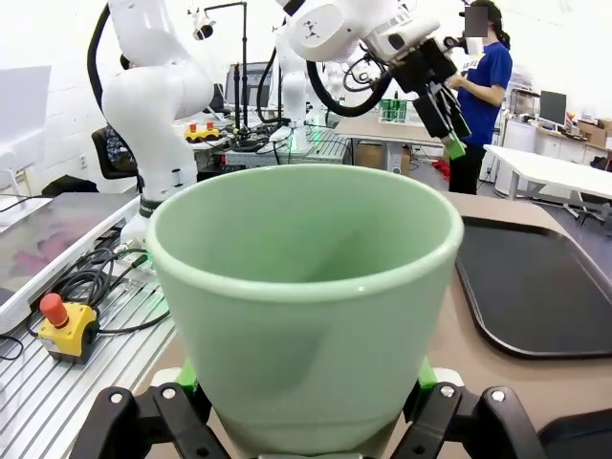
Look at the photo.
Comparing the surface at 26,334 with the surface at 541,24, the object at greater depth is the surface at 541,24.
The depth of the surface at 28,254 is 58 cm.
Of the surface at 531,95 and the surface at 567,116, the lower depth value goes to the surface at 567,116.
